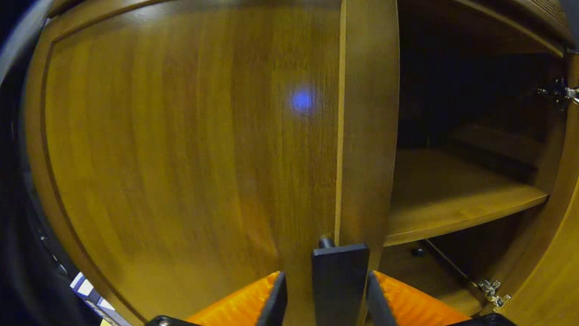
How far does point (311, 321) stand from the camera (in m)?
0.18

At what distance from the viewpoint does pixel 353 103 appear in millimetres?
120

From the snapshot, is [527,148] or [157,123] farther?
[527,148]

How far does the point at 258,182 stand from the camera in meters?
0.13

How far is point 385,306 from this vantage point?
0.289ft

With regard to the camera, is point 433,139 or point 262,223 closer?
point 262,223

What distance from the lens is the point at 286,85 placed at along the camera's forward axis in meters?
0.12

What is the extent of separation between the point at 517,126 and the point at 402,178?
0.623ft

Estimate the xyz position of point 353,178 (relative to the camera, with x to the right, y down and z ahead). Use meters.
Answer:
(0.036, 0.010, 0.134)

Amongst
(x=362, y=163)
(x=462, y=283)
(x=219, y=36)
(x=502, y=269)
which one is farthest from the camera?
(x=462, y=283)

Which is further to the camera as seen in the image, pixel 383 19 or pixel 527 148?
pixel 527 148

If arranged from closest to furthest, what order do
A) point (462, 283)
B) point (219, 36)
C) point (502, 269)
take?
point (219, 36) < point (502, 269) < point (462, 283)

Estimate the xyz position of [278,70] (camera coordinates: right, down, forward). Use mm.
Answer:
(-7, -53, 113)

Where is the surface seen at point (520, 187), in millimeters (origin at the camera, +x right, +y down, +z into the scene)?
(279, 34, 191)

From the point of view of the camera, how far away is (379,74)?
115mm

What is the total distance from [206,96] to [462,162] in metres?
0.36

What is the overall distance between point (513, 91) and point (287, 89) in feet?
1.04

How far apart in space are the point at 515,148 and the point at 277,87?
0.32 m

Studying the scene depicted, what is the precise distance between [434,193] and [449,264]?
0.31 m

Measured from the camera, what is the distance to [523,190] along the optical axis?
18.4cm

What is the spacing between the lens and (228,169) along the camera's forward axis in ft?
0.42

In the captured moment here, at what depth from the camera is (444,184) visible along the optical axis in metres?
0.23
